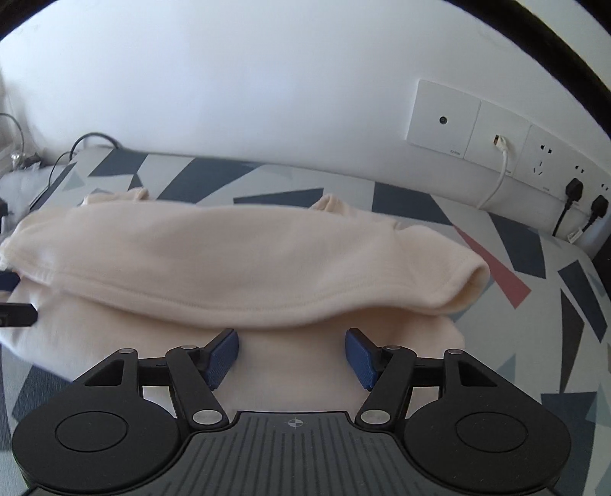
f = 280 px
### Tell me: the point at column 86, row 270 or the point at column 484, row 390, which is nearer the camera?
point at column 484, row 390

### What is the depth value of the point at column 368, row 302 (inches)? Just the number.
4.7

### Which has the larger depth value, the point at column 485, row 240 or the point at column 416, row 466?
point at column 485, row 240

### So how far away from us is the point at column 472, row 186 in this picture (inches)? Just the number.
13.2

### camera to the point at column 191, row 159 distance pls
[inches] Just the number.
15.7

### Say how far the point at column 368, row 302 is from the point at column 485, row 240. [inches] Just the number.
11.1

